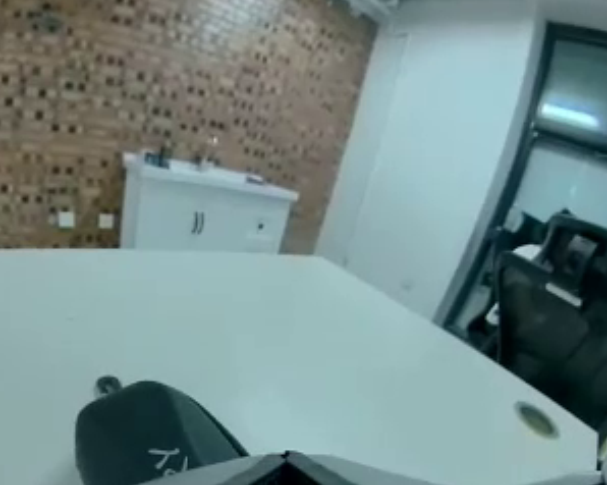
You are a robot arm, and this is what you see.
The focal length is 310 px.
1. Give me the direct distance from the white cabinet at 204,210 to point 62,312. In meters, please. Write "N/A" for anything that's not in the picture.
about 1.452 m
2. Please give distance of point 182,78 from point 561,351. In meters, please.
about 2.186 m
